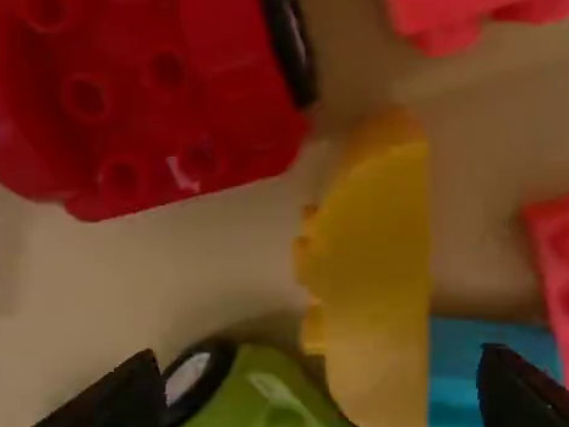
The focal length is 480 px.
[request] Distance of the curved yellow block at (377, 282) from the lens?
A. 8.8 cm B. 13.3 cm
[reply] A
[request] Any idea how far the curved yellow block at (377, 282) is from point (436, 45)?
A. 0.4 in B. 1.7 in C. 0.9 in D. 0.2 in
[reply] B
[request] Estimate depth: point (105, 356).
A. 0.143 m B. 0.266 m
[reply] A
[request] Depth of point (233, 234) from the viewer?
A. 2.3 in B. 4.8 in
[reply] B
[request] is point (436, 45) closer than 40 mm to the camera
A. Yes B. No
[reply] B
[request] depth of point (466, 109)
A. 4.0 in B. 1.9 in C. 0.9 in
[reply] A
